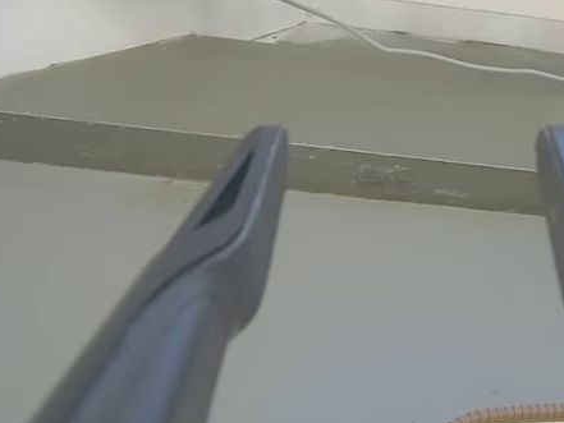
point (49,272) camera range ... 73.8 cm.
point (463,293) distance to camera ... 71.3 cm.
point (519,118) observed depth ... 83.4 cm.
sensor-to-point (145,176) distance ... 84.9 cm.
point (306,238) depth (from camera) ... 77.4 cm.
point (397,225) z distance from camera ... 78.5 cm.
